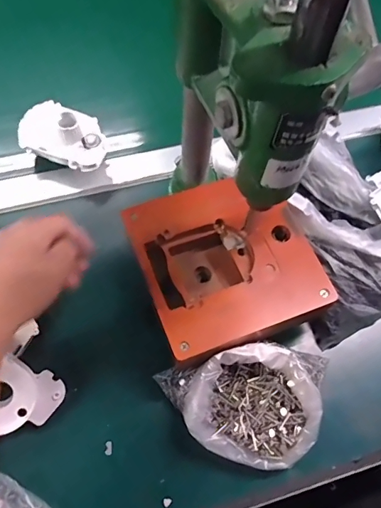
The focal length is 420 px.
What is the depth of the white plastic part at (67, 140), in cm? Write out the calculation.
Edges: (21, 118), (107, 153)
Real size: about 10.3 cm
Size in pixels = sqrt((107 - 21)^2 + (153 - 118)^2) = 93 px
Depth = focal length * real size / size in pixels = 420 * 10.3 / 93 = 46.5 cm
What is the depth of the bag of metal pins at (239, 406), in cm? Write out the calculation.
Edges: (154, 378), (322, 378)
Real size: about 14.6 cm
Size in pixels = 322 - 154 = 168 px
Depth = focal length * real size / size in pixels = 420 * 14.6 / 168 = 36.5 cm
